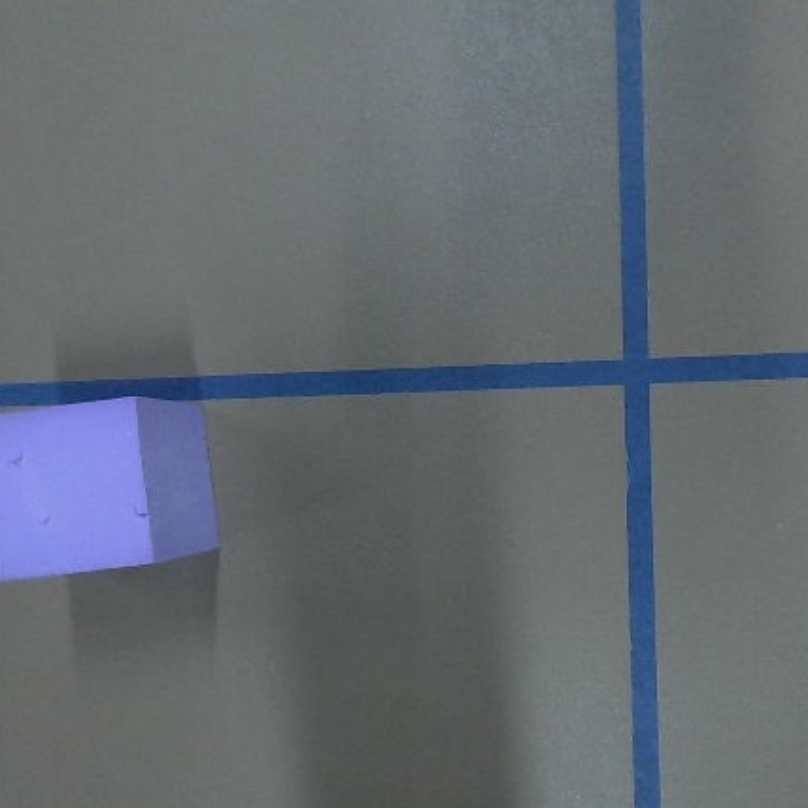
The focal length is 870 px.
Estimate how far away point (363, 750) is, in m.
0.36
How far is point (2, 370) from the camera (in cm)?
37.8
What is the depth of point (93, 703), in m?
0.37
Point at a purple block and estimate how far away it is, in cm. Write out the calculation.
Pixel: (95, 486)
Endpoints: (89, 403), (107, 567)
Size in the image = √((107 − 89)² + (567 − 403)²) = 165 px
True size ≈ 5.8 cm
Depth = focal length × true size ÷ size in the image = 870 × 5.8 ÷ 165 = 30.6 cm
